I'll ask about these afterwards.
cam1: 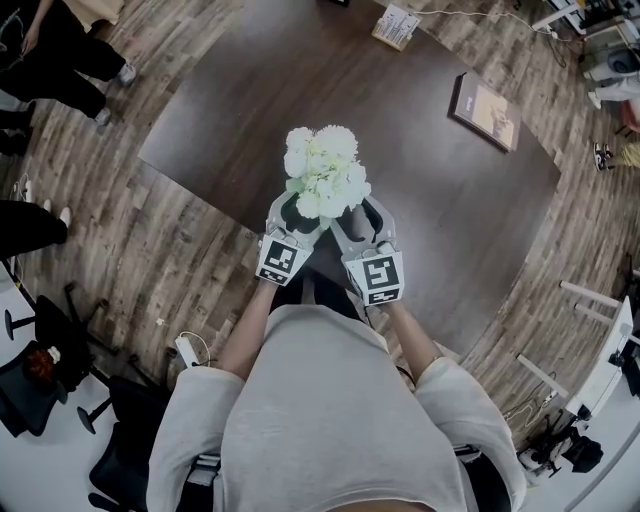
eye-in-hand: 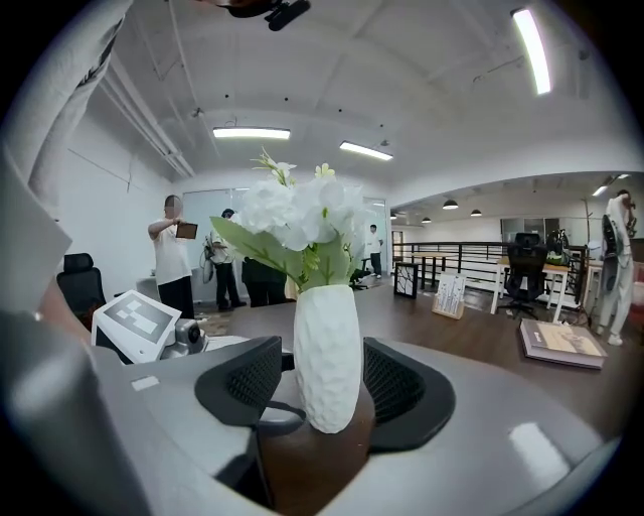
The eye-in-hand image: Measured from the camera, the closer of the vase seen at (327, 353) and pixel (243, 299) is the vase seen at (327, 353).
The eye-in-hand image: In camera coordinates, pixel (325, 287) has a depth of 0.12 meters.
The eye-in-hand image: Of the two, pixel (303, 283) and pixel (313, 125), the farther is pixel (313, 125).
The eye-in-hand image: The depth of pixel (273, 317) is 0.51 meters.
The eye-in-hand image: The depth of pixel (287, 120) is 2.30 meters.
